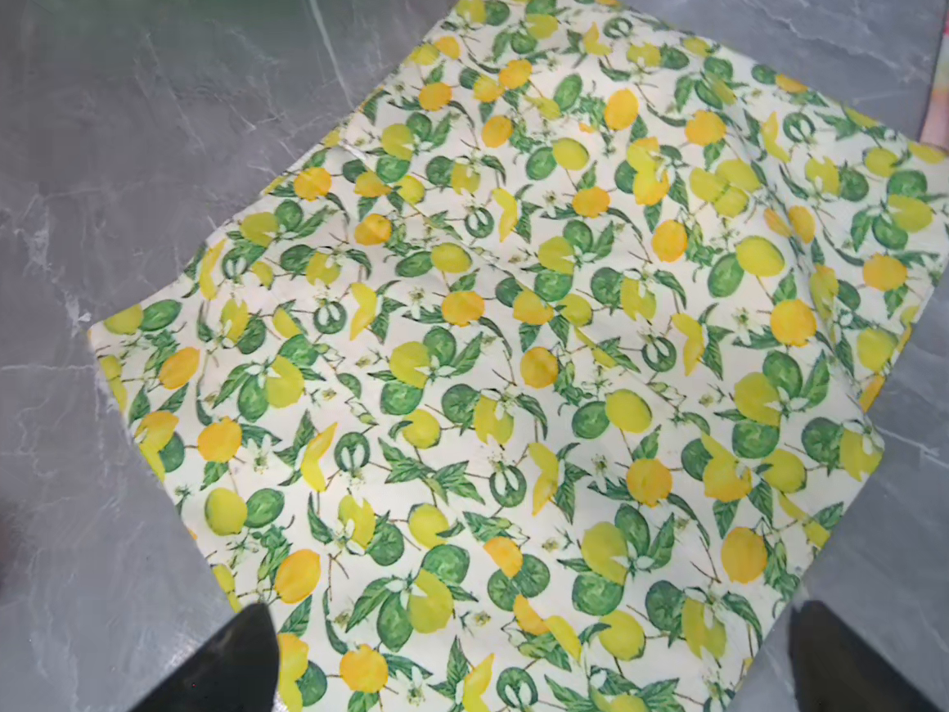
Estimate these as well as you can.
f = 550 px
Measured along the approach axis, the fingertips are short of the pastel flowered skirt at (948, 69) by 319 millimetres.
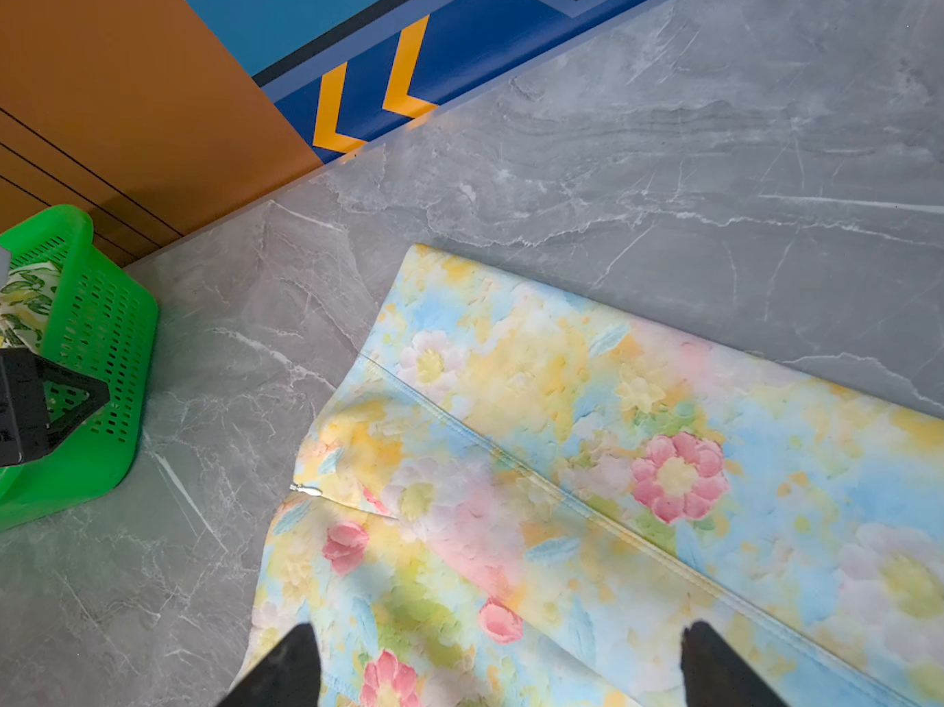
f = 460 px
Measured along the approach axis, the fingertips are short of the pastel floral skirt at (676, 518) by 125 millimetres.
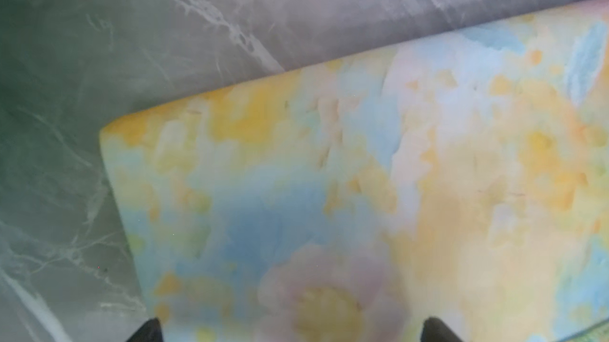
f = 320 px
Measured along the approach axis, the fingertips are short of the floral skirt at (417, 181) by 35 millimetres.
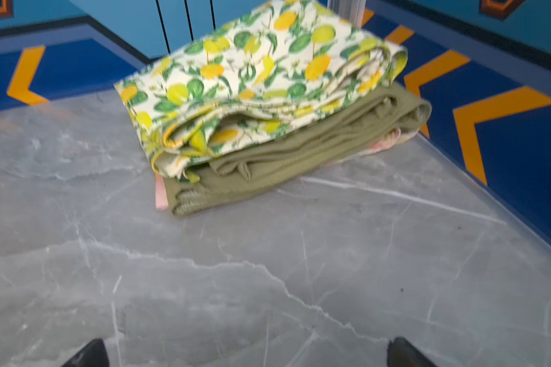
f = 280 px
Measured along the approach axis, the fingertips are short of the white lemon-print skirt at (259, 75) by 220 millimetres.
